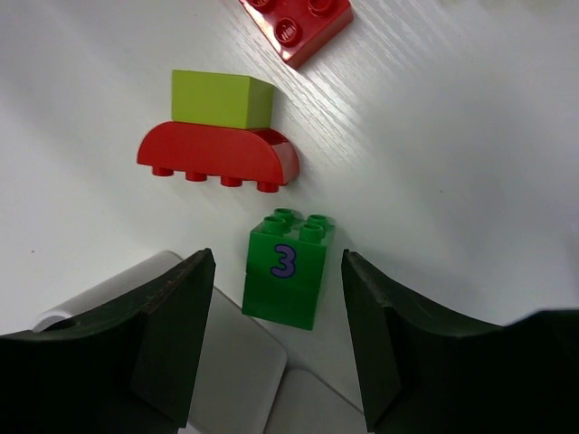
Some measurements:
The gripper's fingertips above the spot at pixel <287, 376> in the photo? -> yes
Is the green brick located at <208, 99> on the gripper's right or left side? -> left
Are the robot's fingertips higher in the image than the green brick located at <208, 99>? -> no
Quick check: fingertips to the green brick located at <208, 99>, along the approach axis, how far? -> 3.9 centimetres
